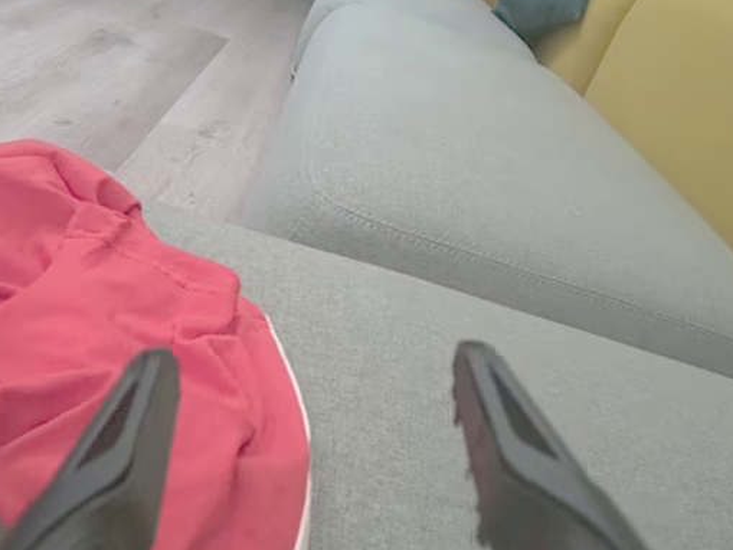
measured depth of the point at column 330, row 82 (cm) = 93
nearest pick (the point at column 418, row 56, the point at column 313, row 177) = point at column 313, row 177
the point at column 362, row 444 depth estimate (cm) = 29
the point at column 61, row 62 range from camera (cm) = 162
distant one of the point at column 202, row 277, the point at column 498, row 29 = point at column 498, row 29
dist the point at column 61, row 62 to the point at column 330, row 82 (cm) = 100
